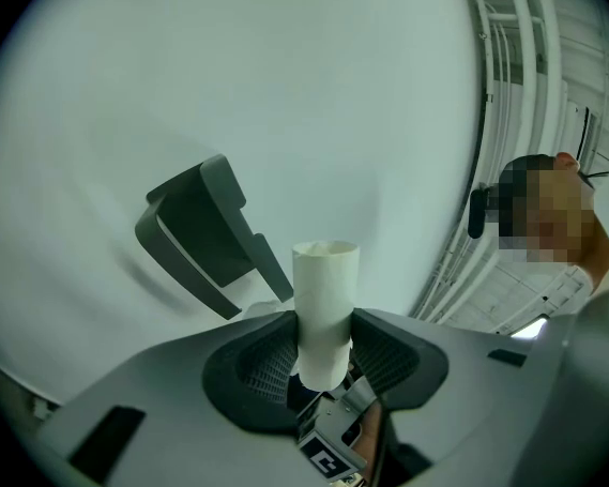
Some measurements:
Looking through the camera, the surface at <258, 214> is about 22cm away.
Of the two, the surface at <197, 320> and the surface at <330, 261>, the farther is the surface at <197, 320>.
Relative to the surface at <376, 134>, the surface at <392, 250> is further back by 30cm.
